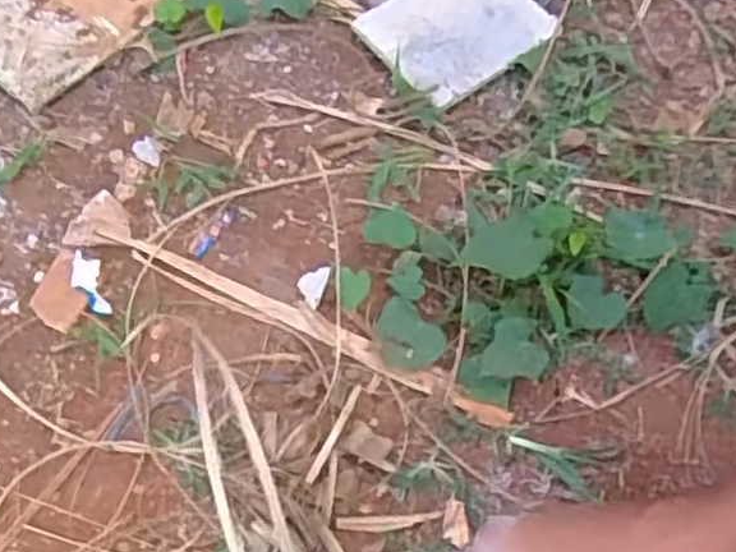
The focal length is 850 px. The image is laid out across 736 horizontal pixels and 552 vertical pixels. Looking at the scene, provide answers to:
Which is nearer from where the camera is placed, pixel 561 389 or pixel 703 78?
pixel 561 389

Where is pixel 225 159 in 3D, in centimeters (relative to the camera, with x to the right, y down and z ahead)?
(-11.8, -9.7, 69.1)

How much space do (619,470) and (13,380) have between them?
1.457ft

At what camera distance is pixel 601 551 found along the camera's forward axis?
433 mm

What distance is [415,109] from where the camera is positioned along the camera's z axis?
714 mm

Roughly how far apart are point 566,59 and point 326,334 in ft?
1.13

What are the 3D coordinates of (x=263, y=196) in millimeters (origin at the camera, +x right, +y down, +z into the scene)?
(-85, -65, 686)

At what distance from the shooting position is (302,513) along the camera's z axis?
0.57 metres

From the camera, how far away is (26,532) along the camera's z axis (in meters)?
0.56

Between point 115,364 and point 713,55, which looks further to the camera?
point 713,55

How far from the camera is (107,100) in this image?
0.68 meters

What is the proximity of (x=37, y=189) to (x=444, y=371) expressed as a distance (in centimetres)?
34.7

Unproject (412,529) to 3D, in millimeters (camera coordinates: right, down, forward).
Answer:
(30, 175, 591)

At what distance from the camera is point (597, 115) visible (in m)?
0.77

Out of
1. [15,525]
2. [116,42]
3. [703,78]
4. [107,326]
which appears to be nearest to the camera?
[15,525]

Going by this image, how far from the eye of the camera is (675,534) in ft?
1.38

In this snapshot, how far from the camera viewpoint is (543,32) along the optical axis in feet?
2.58

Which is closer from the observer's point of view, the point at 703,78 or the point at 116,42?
the point at 116,42

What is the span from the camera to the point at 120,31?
701 mm

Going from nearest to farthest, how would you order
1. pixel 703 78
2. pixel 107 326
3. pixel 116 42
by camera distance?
pixel 107 326 < pixel 116 42 < pixel 703 78

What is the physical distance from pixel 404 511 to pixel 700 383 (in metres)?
0.25

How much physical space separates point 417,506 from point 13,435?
0.29 metres

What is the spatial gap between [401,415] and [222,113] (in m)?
0.30
